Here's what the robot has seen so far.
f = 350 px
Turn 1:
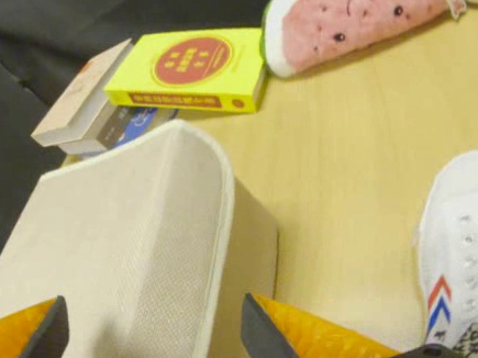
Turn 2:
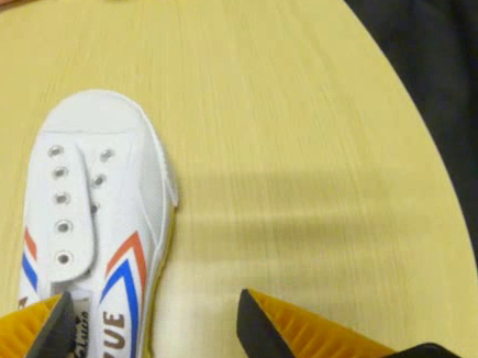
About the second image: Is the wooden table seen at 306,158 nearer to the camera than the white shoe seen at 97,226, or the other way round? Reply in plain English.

The white shoe is closest.

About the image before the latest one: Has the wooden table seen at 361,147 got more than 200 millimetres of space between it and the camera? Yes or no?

yes

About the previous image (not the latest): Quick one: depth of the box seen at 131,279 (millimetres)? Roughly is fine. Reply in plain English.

The camera is 175 millimetres from the box seen at 131,279.

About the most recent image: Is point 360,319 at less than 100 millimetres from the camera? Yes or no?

no

